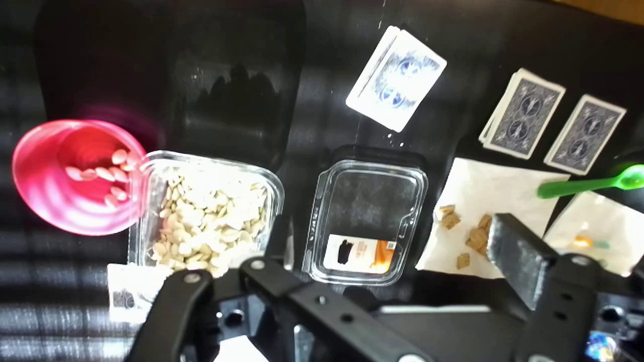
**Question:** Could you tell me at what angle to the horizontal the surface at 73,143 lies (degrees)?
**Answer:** about 4°

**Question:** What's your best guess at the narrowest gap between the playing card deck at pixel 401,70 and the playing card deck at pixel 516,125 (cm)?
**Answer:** about 8 centimeters

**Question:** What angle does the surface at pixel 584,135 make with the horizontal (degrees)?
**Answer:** about 0°

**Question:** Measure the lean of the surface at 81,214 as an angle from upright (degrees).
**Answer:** about 13°

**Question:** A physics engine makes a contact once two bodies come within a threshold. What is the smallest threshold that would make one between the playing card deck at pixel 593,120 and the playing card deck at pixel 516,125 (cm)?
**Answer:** about 2 centimeters

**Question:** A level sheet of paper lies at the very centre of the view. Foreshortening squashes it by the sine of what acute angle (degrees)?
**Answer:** about 68°

